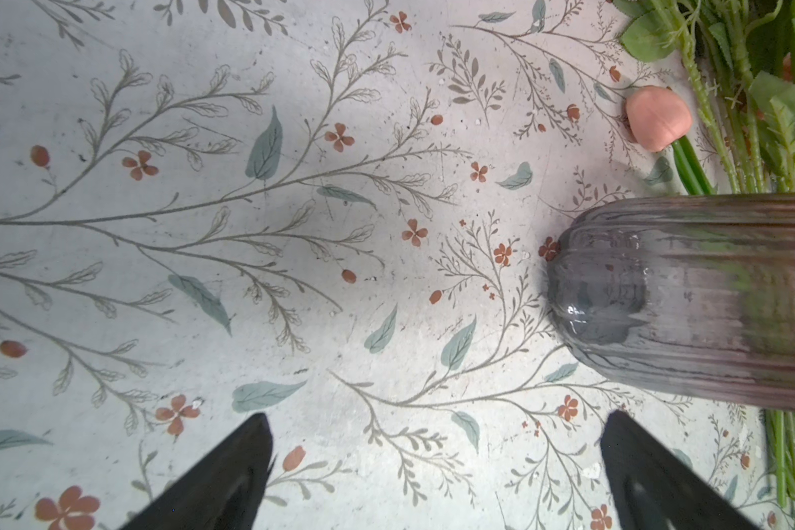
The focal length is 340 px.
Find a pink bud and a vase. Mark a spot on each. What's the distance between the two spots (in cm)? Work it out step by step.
Pink bud: at (659, 115), depth ≈ 22.6 cm
Vase: at (746, 299), depth ≈ 12.4 cm
Gap across the image ≈ 10.4 cm
Depth gap = 22.6 − 12.4 = 10.2 cm
Distance = √(gap across the image² + depth gap²) = √(10.4² + 10.2²) = 14.6 cm
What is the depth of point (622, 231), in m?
0.173
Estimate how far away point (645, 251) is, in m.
0.157
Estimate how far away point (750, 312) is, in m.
0.123
